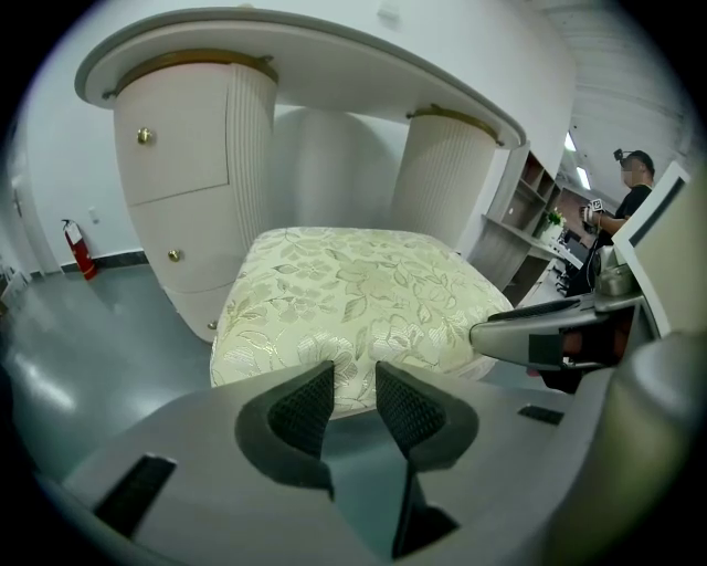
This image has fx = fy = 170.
(1) Now find how far the point at 255,152 is from the point at 348,404. I need it in metres. Roughly is fine. Just the number.
Solution: 0.45
(2) How far from the camera would you say the point at 255,152 is (metres)? Roughly is fine. Just the number.
Solution: 0.27
(3) Say the depth of the point at 317,189. I need it in metres. Roughly is fine. Just the number.
Solution: 0.73
(4) How distant is the point at 317,189 from the point at 302,248 (metres)? Roughly is fine. Just the number.
Solution: 0.69
